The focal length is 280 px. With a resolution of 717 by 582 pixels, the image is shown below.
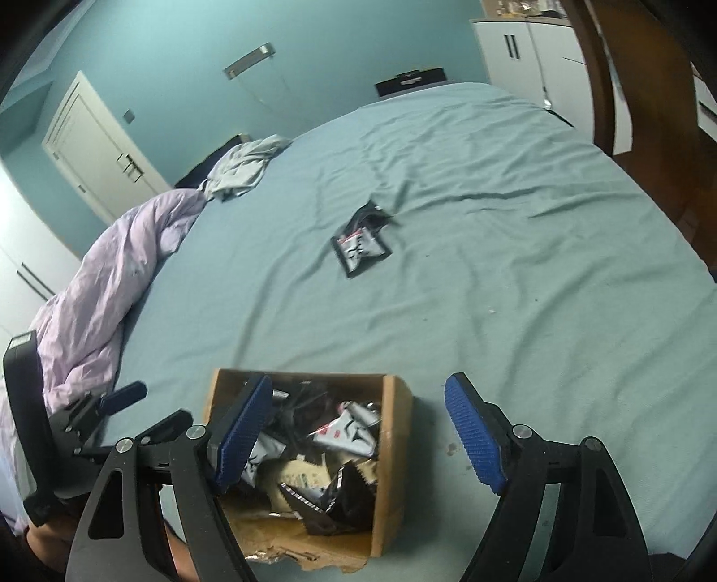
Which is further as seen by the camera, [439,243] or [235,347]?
[235,347]

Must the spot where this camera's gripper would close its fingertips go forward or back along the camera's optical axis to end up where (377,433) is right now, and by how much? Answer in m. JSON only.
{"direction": "forward", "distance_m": 0.057}

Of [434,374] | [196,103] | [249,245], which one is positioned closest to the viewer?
[434,374]

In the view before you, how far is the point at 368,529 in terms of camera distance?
157 millimetres

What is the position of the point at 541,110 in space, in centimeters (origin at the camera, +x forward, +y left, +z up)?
(40.7, -41.6, 44.1)

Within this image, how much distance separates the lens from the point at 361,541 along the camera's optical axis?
14.5 centimetres

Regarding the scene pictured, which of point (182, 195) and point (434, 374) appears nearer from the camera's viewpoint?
point (434, 374)

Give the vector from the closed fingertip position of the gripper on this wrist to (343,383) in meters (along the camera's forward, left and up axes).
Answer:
(0.076, 0.012, -0.024)

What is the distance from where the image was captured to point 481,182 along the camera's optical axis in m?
0.343

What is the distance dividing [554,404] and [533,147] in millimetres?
406

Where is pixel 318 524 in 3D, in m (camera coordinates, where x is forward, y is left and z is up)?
(0.139, 0.026, -0.146)

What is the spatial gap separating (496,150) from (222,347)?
54.2 cm

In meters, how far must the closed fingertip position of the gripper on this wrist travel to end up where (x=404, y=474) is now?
0.117

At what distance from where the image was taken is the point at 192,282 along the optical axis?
52.2 cm

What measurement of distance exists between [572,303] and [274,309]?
35.8cm

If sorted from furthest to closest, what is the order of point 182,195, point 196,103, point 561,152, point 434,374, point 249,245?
point 196,103 → point 182,195 → point 249,245 → point 561,152 → point 434,374

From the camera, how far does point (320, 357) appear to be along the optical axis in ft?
0.973

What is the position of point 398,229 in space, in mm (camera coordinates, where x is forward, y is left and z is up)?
(355, -53, 99)

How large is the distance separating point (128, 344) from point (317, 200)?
0.607 metres

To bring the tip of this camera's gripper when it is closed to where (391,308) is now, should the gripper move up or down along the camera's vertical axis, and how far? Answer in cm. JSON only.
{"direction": "up", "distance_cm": 3.2}

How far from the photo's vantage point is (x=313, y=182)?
536 millimetres

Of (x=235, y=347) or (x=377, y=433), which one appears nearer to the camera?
(x=377, y=433)

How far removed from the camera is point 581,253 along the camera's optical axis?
0.228 m

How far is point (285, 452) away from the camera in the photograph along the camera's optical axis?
0.639ft

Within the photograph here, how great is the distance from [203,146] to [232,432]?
2.109m

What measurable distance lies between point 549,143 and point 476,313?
37.2 centimetres

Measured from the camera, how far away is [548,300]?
0.223m
